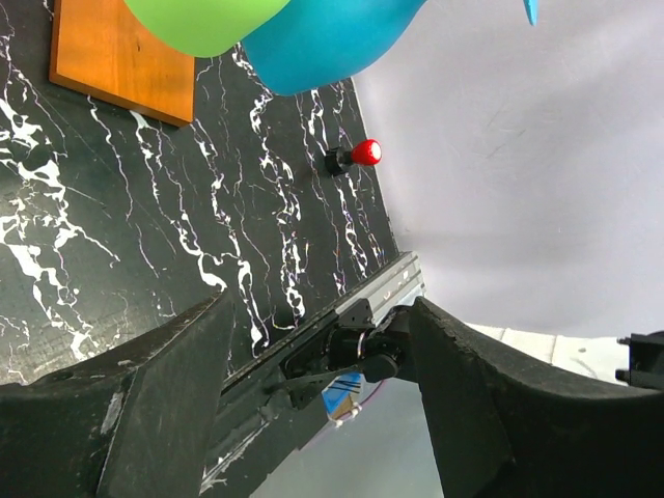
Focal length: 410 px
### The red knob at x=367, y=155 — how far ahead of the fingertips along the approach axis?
Approx. 38.1 cm.

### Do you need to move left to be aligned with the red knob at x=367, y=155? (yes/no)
No.

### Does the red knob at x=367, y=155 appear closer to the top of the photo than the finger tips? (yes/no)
Yes.

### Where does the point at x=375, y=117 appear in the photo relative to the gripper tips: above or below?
Above.

